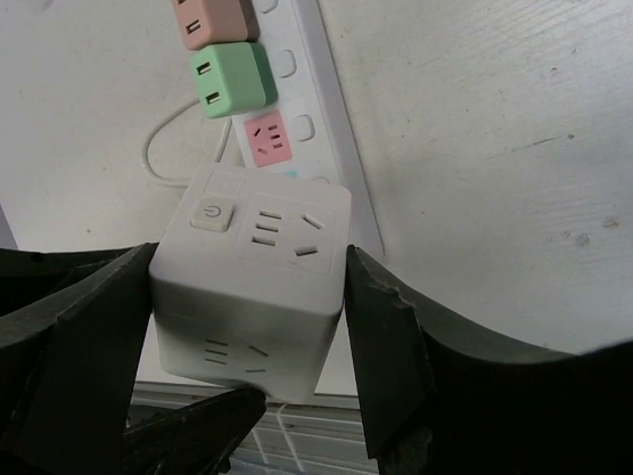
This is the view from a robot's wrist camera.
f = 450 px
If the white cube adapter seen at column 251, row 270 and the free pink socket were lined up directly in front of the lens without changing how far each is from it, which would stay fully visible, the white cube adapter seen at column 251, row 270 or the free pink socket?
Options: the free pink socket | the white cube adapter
the white cube adapter
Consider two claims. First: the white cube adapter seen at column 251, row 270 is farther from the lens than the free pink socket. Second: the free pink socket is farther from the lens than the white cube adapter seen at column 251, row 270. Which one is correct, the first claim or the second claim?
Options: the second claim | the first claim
the second claim
